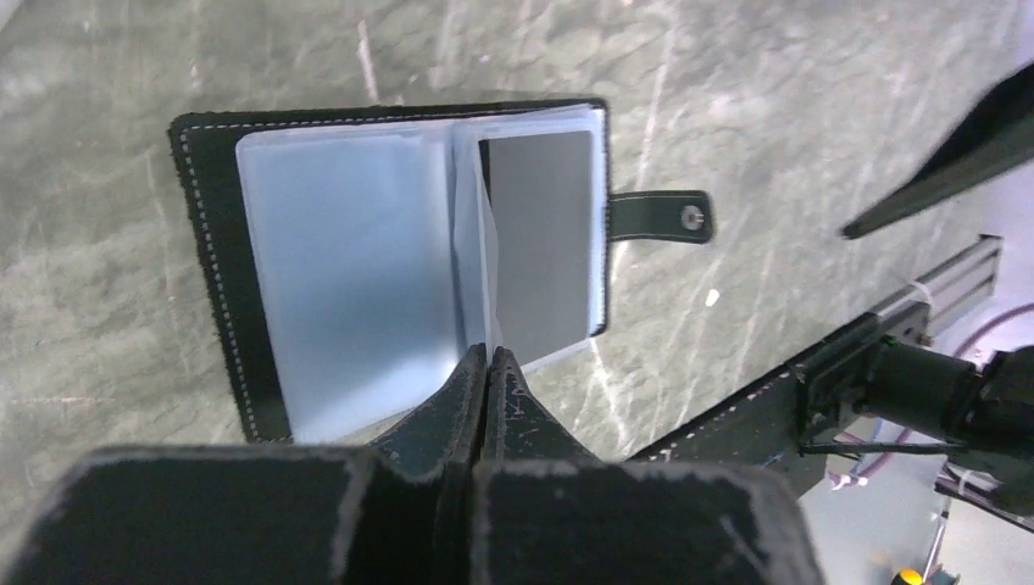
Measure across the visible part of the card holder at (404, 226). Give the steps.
Real size ~ 15.0 cm
Opposite edges: (209, 290), (608, 190)
Size in pixels = sqrt((608 - 209)**2 + (290 - 190)**2) = 411 px
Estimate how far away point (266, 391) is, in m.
0.165
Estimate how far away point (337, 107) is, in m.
0.164
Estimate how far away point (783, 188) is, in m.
0.310
